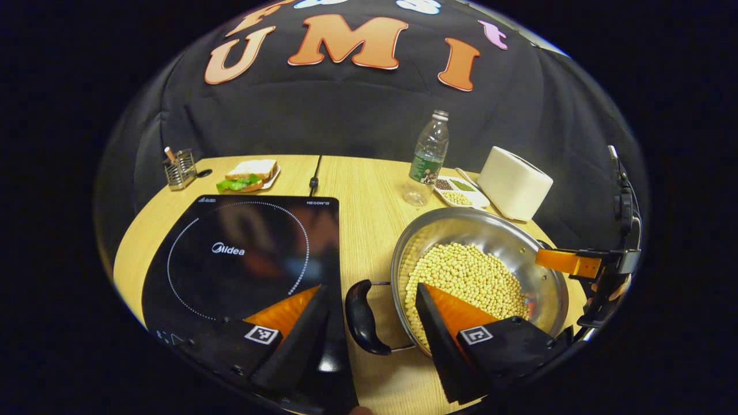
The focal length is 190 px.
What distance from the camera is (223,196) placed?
0.253 meters

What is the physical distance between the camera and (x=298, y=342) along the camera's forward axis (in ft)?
0.222

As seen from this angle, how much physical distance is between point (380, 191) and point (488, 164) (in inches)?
14.77

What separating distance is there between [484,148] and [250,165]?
89.6 cm

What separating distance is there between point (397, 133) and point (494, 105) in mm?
488

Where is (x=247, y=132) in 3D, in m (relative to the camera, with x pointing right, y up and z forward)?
(-0.465, 0.335, 0.532)

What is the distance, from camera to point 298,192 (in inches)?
14.71

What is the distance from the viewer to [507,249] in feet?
0.775

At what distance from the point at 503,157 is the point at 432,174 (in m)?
0.278

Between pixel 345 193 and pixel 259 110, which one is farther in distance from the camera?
pixel 259 110

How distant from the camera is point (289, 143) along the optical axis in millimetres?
593

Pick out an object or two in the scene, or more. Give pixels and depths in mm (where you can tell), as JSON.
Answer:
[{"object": "wire holder", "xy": [179, 168]}, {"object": "black induction cooktop", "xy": [242, 253], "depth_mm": 170}, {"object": "sandwich plate", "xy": [249, 174], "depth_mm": 338}, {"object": "water bottle", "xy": [425, 158]}, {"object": "steel pot", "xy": [490, 230], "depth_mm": 250}]

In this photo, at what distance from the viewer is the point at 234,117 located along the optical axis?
1.559ft

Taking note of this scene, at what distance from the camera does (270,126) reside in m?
0.536

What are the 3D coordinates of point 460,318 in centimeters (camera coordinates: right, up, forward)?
(5.7, -7.7, 8.5)

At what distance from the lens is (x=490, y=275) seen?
0.218 meters

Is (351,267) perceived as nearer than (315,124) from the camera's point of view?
Yes

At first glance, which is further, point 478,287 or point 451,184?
point 451,184
